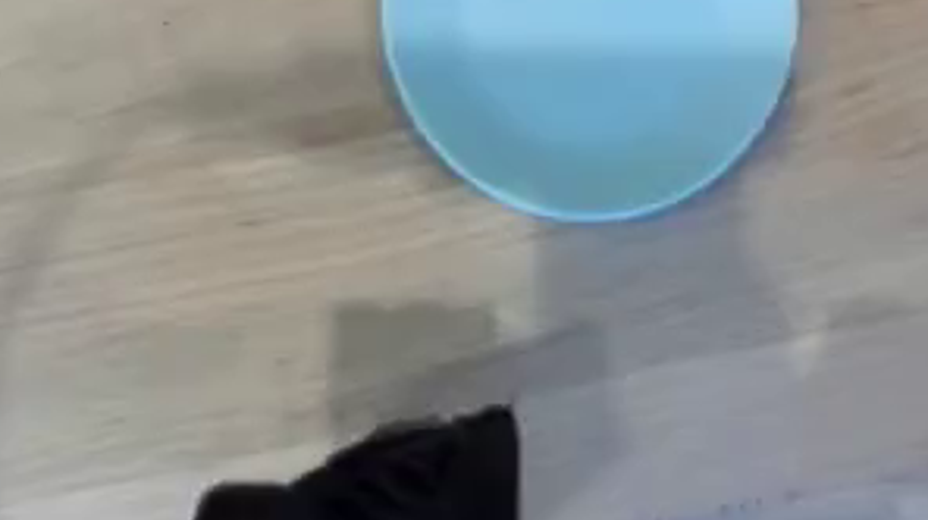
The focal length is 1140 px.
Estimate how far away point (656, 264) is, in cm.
33.2
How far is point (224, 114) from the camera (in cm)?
31.9
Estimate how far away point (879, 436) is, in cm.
34.4
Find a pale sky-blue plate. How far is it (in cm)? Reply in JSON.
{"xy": [590, 4], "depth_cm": 31.7}
